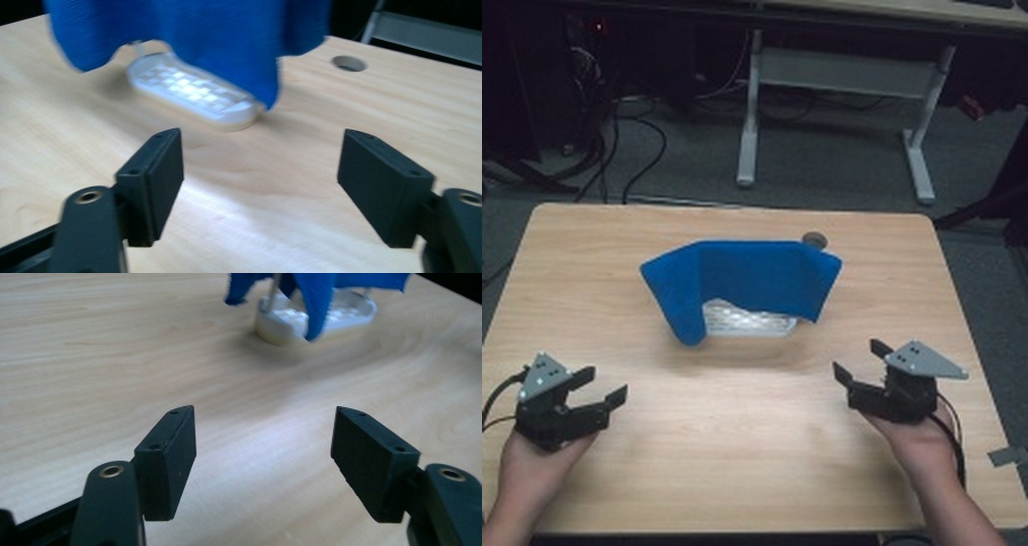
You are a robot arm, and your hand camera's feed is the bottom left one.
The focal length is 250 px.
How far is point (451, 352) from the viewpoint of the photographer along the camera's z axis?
317mm

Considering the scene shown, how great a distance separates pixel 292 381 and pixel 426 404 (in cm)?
13.6

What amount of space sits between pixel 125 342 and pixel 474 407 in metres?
0.35

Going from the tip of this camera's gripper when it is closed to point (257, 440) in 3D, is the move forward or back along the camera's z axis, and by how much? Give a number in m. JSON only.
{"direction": "forward", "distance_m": 0.067}

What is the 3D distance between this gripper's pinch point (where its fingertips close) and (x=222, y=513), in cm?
6.5

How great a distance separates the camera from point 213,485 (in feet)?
0.50

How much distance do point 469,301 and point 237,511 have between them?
589 mm

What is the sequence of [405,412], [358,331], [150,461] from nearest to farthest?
[150,461]
[405,412]
[358,331]

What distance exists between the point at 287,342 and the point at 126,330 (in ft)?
0.53

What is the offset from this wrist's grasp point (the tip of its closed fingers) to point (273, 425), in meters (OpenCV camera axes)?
(0.015, 0.004, 0.079)

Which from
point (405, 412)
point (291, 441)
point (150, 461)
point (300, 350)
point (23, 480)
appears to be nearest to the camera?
point (150, 461)

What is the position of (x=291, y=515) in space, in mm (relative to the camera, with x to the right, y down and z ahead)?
(31, 64, 151)

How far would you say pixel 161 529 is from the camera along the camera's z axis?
133 mm

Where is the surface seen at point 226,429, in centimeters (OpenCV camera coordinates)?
(-1.1, 1.4, 18.3)

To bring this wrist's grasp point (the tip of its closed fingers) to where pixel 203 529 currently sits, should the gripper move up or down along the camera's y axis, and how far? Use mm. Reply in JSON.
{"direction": "down", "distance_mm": 59}

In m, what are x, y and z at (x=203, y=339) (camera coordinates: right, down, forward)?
(-0.039, -0.071, 0.250)

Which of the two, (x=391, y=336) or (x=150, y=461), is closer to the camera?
(x=150, y=461)

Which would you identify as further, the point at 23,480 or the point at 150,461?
the point at 23,480

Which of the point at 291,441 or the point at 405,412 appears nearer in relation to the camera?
the point at 291,441

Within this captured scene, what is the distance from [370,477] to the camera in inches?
2.99

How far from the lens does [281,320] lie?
247 mm

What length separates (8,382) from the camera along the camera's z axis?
7.05 inches

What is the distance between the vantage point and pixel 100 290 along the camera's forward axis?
0.28 metres

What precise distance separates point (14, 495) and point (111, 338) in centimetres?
14.9

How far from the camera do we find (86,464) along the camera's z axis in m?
0.15

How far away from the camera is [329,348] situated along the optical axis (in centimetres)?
27.5

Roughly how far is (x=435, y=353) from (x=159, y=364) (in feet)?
1.09
